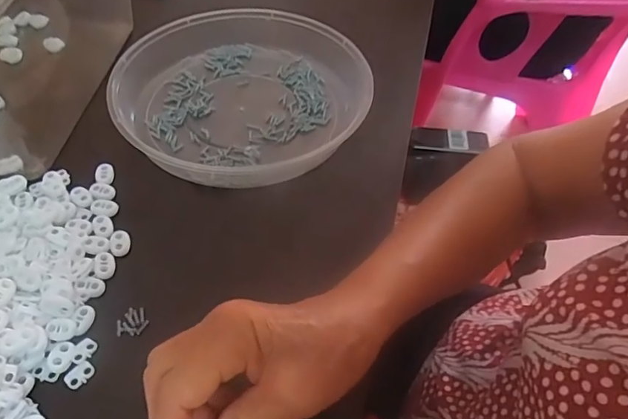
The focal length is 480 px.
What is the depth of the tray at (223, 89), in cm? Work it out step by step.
Edge pixels: (106, 99), (373, 99)
Physical span ≈ 24.7 cm
Span in the image = 373 - 106 = 267 px
Distance = focal length * physical span / span in the image = 480 * 24.7 / 267 = 44.4 cm
